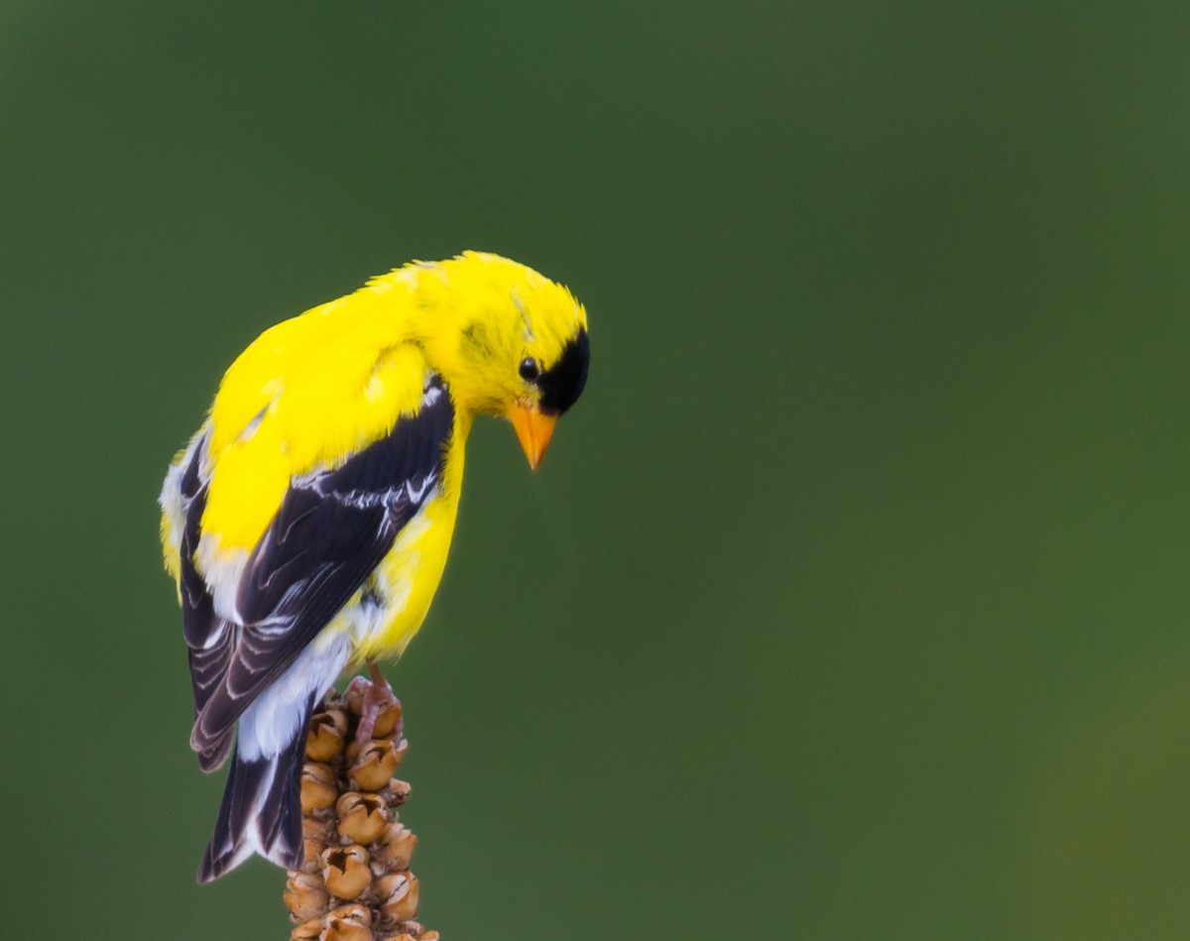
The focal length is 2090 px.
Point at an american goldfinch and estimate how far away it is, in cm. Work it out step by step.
Position in the image: (341, 505)
Edge pixels: (198, 881), (475, 252)
Size in the image = sqrt((475 - 198)^2 + (881 - 252)^2) = 687 px
True size: about 10.8 cm
Depth = focal length * true size / size in the image = 2090 * 10.8 / 687 = 32.9 cm
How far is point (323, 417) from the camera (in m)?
0.33
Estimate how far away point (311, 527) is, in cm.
32.0
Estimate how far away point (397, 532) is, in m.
0.33
